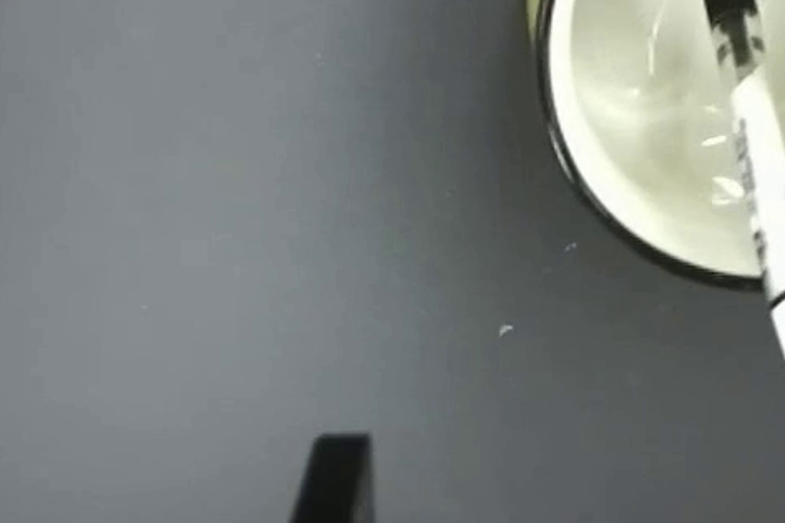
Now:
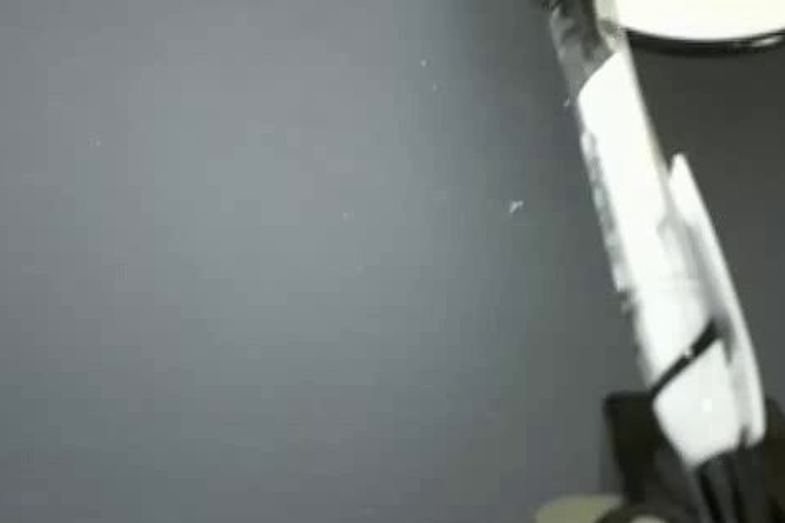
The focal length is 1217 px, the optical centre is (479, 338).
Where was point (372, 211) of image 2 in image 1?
[373, 316]
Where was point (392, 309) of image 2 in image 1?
[375, 404]
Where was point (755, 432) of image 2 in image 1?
on the gripper
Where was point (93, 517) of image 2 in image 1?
out of view
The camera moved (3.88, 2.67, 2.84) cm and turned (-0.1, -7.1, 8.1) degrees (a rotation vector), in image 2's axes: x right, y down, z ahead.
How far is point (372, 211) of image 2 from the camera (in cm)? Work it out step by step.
Match in image 1: (373, 316)
Lens distortion: small
With the camera's turn undone = (373, 316) rotated by (0.1, 7.1, -8.1) degrees = (521, 318)
Shift in x = 521 − 372 = 149 px
Pixels from centre = 521 − 479 = 42 px
Depth = (focal length × move right − pixels from centre × move ahead) / shift = (1217 × 3.88 − 42 × 2.84) / 149 = (4721.96 − 119.28) / 149 = 4602.68 / 149 = 30.9 cm
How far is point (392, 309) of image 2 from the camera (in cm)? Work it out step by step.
Match in image 1: (375, 404)
Lens distortion: small
With the camera's turn undone = (375, 404) rotated by (0.1, 7.1, -8.1) degrees = (536, 405)
Shift in x = 536 − 392 = 144 px
Pixels from centre = 536 − 479 = 57 px
Depth = (focal length × move right − pixels from centre × move ahead) / shift = (1217 × 3.88 − 57 × 2.84) / 144 = (4721.96 − 161.88) / 144 = 4560.08 / 144 = 31.7 cm
